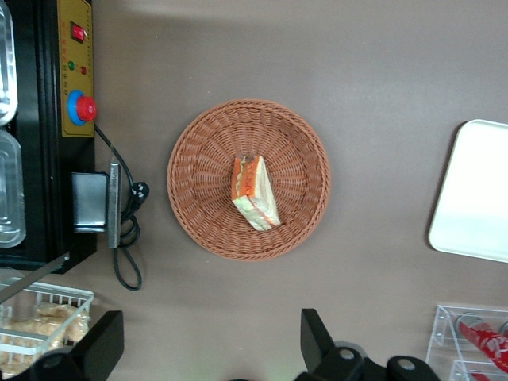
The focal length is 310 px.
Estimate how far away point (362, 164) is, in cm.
59.6
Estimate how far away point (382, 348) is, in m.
0.658
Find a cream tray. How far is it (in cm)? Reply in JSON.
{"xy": [476, 191], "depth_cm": 60.0}
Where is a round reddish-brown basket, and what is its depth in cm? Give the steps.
Pixel: (199, 215)
Edge pixels: (167, 180), (329, 180)
Size in the image = 329 - 167 = 162 px
Physical size: about 29.1 cm
Distance = focal length * physical size / size in the image = 310 * 29.1 / 162 = 55.7 cm
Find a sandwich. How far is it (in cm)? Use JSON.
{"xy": [254, 193], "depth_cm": 47.3}
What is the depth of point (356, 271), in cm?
63.1
